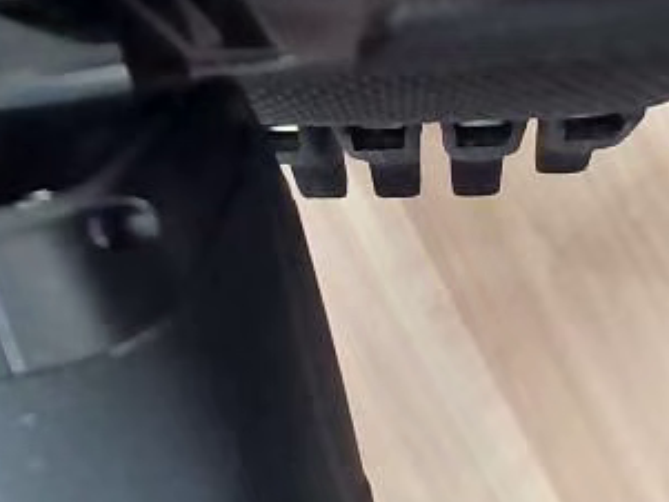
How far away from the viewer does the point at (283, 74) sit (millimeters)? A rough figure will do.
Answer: 69 millimeters
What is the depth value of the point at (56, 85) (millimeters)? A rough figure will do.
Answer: 53 millimeters
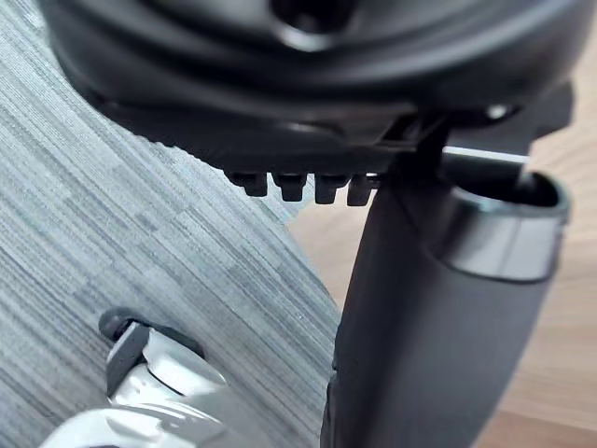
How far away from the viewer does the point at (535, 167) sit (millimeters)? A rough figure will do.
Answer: 231 millimeters
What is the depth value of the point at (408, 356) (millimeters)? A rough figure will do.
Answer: 49 millimeters
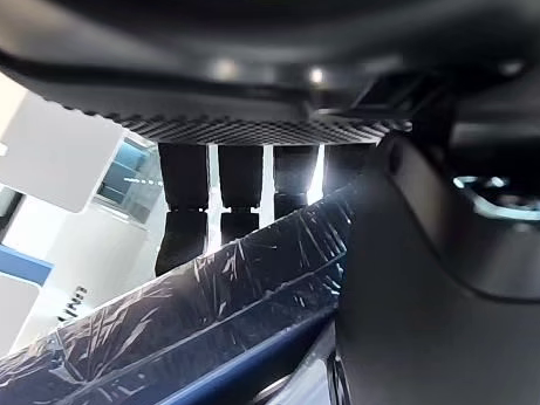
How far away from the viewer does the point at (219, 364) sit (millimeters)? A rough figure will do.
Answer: 73 millimeters
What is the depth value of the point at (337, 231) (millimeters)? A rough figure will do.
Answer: 86 millimeters
